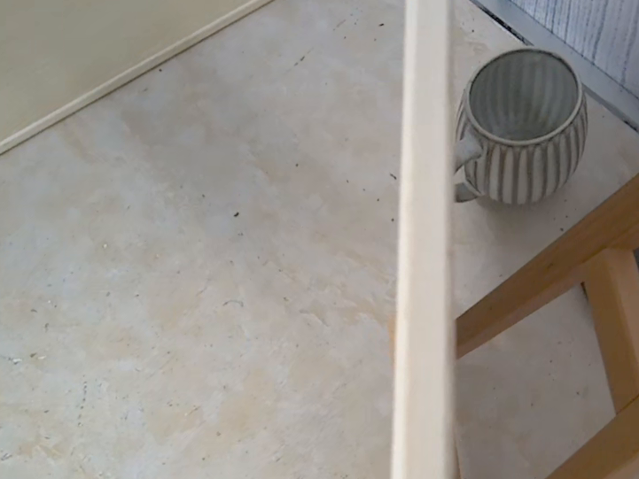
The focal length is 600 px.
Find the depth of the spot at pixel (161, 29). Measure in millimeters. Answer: Depth: 668 mm.
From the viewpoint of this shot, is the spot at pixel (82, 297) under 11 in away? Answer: Nope.
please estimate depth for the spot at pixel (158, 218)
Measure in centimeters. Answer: That's 56.7 cm.
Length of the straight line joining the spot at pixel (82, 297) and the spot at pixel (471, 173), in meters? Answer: Looks like 0.338 m.
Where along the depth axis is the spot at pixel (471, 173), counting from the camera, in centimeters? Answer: It's 46.6 cm away.
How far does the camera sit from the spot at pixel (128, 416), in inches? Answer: Its depth is about 18.9 in.
